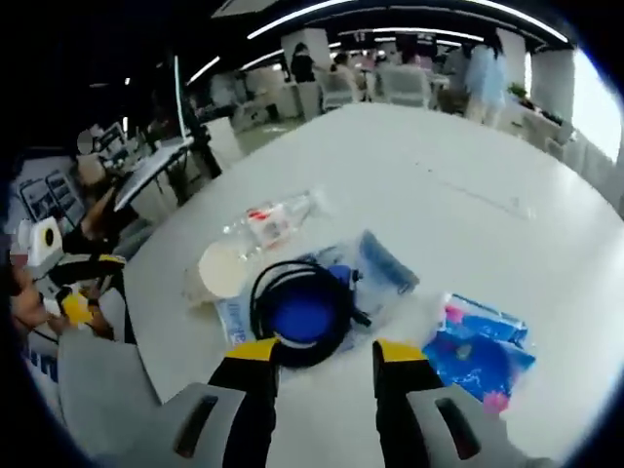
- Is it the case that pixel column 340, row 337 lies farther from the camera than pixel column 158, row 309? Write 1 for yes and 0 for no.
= 0
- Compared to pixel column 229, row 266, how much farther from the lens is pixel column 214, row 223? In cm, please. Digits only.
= 14.3
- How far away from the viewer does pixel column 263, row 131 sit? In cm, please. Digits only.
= 322.7
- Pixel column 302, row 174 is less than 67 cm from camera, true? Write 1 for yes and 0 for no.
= 1
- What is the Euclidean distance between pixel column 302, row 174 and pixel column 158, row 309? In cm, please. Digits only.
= 39.2
